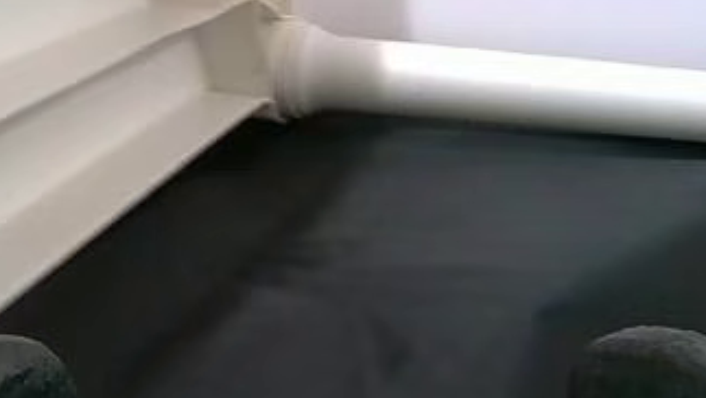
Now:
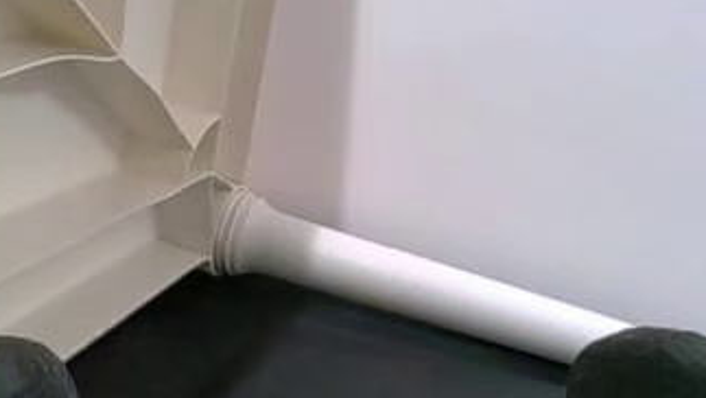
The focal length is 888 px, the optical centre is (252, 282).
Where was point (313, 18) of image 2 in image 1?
out of view
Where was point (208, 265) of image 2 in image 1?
[269, 108]
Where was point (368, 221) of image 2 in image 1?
[440, 28]
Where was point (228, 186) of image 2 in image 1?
[276, 15]
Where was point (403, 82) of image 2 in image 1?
out of view
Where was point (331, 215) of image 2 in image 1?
[397, 31]
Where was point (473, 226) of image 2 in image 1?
[560, 6]
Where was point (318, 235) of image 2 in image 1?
[386, 53]
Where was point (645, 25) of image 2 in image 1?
out of view
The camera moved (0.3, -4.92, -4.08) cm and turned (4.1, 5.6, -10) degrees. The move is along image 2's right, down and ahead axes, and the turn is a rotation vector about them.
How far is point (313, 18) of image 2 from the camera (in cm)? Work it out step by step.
In image 1: out of view, so can't triangulate
Estimated depth ≈ 51.3 cm
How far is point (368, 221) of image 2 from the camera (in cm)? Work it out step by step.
In image 1: (440, 28)
Lens distortion: small
Corrected for the turn = (440, 28) rotated by (-4.1, -5.6, 10) degrees = (383, 127)
Shift in y = 127 − 221 = -94 px
Pixels from centre = 127 − 282 = -155 px
Depth = (focal length × move down − pixels from centre × move ahead) / shift = (888 × (-4.92) − (-155) × (-4.08)) / (-94) = (-4368.96 − 632.4) / (-94) = -5001.36 / (-94) = 53.2 cm
